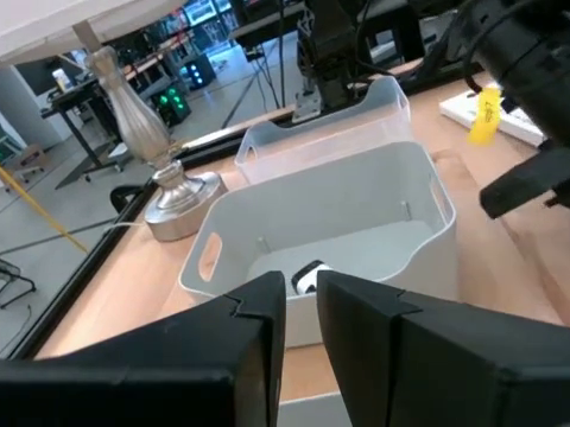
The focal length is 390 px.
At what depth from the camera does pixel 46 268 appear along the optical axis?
2798 mm

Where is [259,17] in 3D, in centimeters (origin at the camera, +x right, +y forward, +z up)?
(-8.0, 119.3, 61.1)

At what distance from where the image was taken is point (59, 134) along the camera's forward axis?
482.4cm

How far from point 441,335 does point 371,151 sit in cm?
28.7

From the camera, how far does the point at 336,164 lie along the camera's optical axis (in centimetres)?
33.8

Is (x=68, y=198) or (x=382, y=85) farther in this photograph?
(x=68, y=198)

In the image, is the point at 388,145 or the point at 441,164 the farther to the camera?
the point at 441,164

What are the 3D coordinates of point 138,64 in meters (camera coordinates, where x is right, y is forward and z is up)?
(-1.691, 4.332, 1.718)

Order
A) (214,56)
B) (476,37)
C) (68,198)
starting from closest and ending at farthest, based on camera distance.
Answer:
1. (476,37)
2. (68,198)
3. (214,56)

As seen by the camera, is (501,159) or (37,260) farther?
(37,260)

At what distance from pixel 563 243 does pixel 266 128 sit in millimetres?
347

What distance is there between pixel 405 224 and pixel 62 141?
557.5cm

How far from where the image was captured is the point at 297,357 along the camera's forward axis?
27.8cm

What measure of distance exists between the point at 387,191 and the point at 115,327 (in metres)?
0.31

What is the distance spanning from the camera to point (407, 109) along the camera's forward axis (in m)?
0.39

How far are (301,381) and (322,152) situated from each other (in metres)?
0.24

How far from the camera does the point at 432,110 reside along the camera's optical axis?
54.1cm

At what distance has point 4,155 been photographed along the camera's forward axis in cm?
459.6

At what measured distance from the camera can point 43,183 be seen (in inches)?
181.87

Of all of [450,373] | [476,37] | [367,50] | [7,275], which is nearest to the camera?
[450,373]

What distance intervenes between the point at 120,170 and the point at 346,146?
154.21 inches

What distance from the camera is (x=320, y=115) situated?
651 mm

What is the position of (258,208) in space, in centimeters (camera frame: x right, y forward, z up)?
(-2.6, 36.4, 0.5)
